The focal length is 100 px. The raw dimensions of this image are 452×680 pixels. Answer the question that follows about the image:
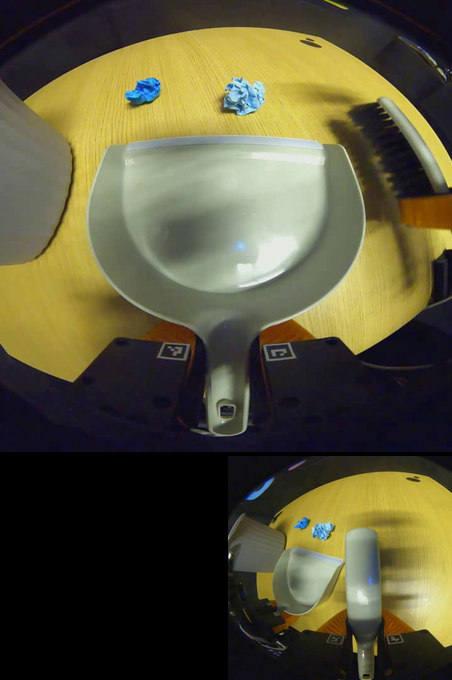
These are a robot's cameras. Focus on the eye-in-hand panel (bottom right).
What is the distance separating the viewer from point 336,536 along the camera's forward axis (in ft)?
0.755

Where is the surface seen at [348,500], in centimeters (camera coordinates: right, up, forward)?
(1.0, 22.8, 23.4)

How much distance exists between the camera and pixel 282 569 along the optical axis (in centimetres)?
27.3

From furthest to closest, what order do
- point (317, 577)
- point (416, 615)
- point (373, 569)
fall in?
point (317, 577) > point (416, 615) > point (373, 569)

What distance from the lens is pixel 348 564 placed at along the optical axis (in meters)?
0.096

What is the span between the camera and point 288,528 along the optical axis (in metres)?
0.377

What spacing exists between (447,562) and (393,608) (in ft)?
0.480

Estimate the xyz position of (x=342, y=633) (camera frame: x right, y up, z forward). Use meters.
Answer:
(-0.002, -0.071, 0.077)

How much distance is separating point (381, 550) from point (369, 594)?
0.395ft

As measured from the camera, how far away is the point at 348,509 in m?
0.229

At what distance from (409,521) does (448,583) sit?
6.47 inches

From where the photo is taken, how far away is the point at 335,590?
21.2 cm

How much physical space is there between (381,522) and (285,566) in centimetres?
29.7

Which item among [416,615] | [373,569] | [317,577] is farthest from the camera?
[317,577]

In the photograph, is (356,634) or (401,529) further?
(401,529)

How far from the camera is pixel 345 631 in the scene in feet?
0.263

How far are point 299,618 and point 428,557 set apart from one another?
39.4 cm

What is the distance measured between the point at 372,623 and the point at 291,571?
0.901ft

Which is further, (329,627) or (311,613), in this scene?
(311,613)

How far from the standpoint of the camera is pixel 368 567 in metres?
0.087

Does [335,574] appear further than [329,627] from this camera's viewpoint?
Yes

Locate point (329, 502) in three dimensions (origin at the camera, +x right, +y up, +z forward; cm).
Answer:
(-5.3, 25.4, 27.3)

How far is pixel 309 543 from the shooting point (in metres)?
0.274
